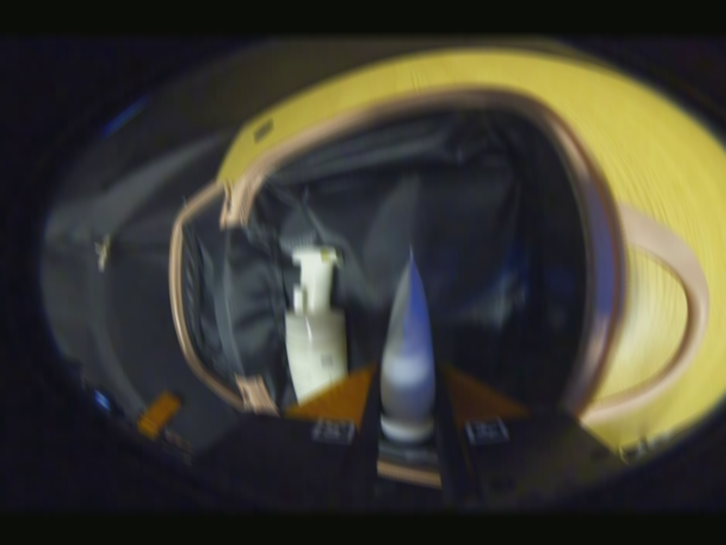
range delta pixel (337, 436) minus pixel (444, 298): -10.1 cm.
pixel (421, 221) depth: 17.1 cm.
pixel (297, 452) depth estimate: 4.9 cm.
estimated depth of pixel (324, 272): 18.2 cm.
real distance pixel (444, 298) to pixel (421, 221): 6.8 cm.
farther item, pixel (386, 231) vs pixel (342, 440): Pixel (386, 231).
